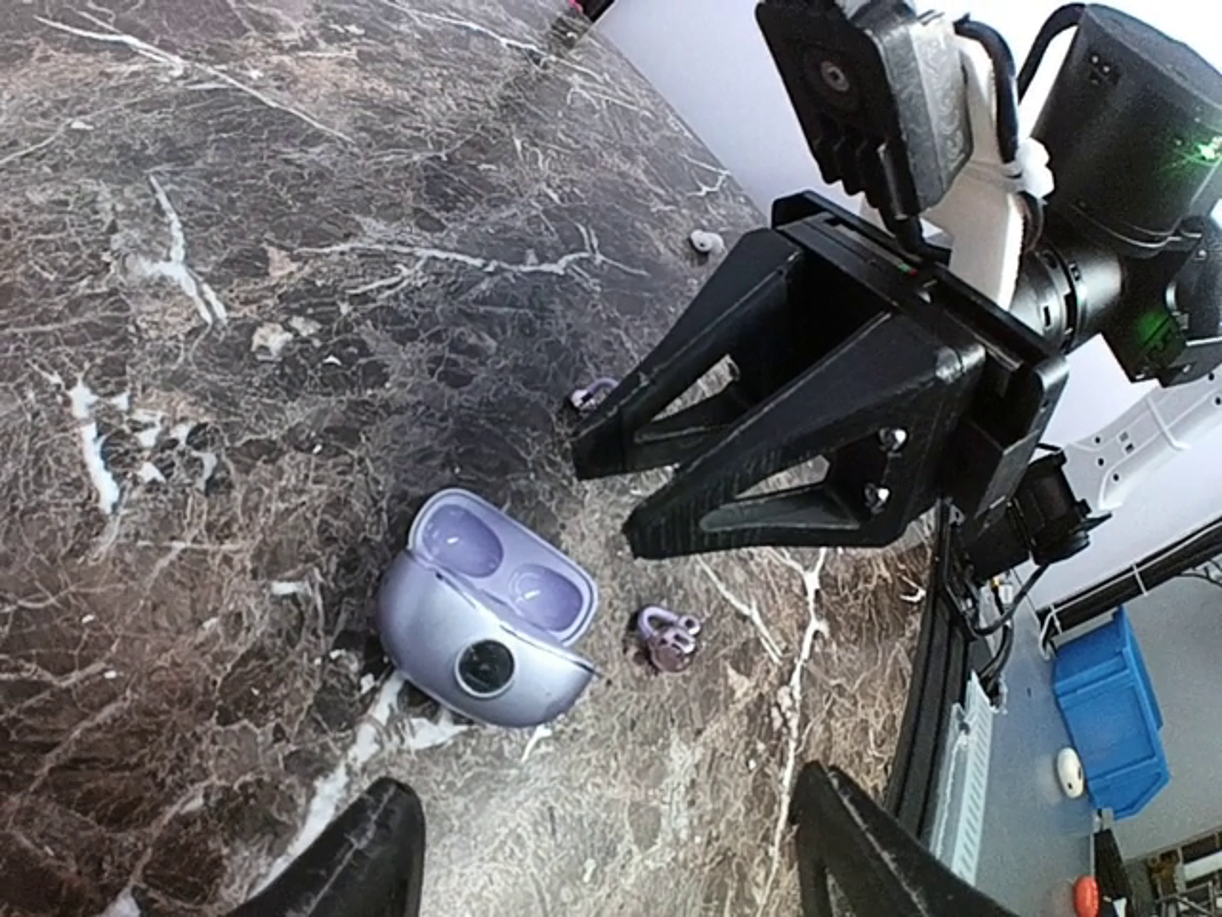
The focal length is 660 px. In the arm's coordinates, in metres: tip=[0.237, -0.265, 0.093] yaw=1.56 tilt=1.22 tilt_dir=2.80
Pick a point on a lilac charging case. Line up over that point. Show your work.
Lilac charging case: at (485, 606)
Going straight down, the gripper lands at: (392, 836)
Offset right in the picture ~ 0.002 m
Offset up in the picture ~ 0.055 m
Picture right, in the arm's axes = (cos(yaw), sin(yaw)) = (cos(1.56), sin(1.56)) = (0.011, 1.000)
Picture up, in the arm's axes = (-sin(yaw), cos(yaw)) = (-1.000, 0.011)
Move = offset right * picture right + offset up * picture up = 0.002 * (0.011, 1.000) + 0.055 * (-1.000, 0.011) = (-0.055, 0.003) m
New position = tip + move = (0.237, -0.265) + (-0.055, 0.003) = (0.182, -0.262) m
Distance to move = sqrt((-0.055)**2 + 0.003**2) = 0.055 m
Lined up before moving (within 0.02 m)? 0.055 >= 0.02, so no
